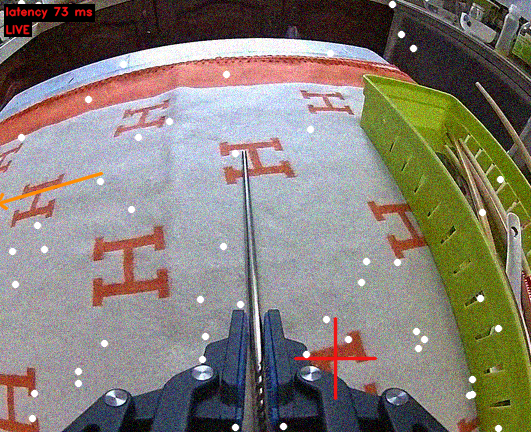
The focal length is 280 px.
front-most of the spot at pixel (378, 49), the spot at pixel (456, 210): the spot at pixel (456, 210)
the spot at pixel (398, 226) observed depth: 16.7 centimetres
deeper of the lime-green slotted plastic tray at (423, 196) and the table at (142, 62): the table
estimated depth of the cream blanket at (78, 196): 16.6 centimetres
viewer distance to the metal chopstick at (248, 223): 15.9 centimetres
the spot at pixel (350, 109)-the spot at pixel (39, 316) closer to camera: the spot at pixel (39, 316)
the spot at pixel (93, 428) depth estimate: 4.6 centimetres
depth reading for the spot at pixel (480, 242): 11.0 centimetres
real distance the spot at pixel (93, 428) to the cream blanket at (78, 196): 16.5 centimetres
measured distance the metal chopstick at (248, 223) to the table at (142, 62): 33.0 centimetres
